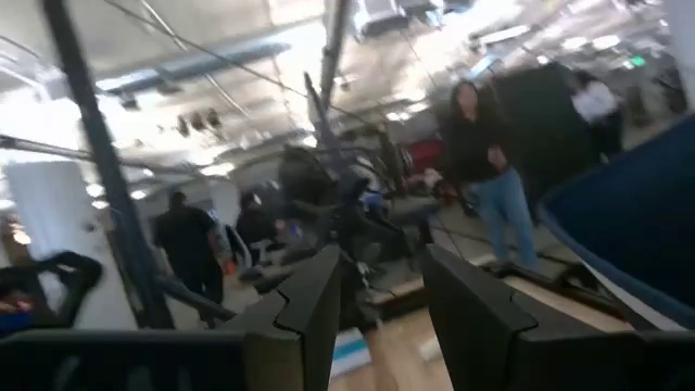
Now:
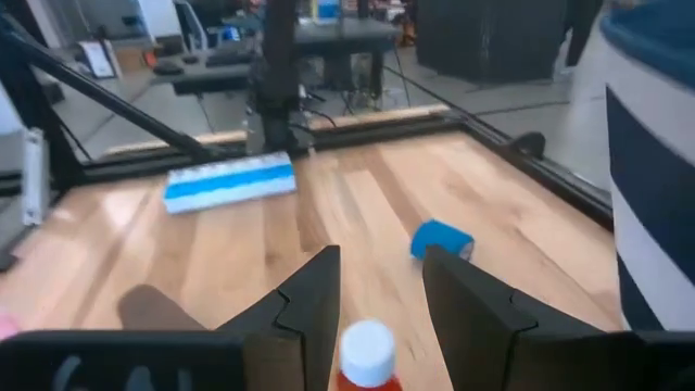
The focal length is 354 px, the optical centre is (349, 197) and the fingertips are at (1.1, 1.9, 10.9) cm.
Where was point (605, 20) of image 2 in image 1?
[543, 204]
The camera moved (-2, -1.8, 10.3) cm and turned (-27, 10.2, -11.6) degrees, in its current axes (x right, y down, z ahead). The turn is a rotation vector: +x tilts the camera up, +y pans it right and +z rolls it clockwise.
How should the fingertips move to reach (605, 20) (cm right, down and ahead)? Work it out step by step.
In image 1: (543, 204)
Lens distortion: small
Without the rotation = (543, 204) rotated by (27, -10.2, 11.6) degrees = (491, 68)
Disparity in x = 491 - 605 = -114 px
Pixels from centre = 491 - 349 = 142 px
Depth = (focal length × move right - pixels from centre × move ahead) / disparity = (354 × (-2) - 142 × 10.3) / (-114) = (-708 - 1462.6) / (-114) = -2170.6 / (-114) = 19.0 cm
Right of the camera ≈ 13.9 cm
Down from the camera ≈ -9.7 cm
From the fingertips = (right, down, depth) - fingertips = (13.9, -9.7, 19.0) - (1.1, 1.9, 10.9) = (12.8, -11.6, 8.1) cm
Would closing now pinch that exact spot? no
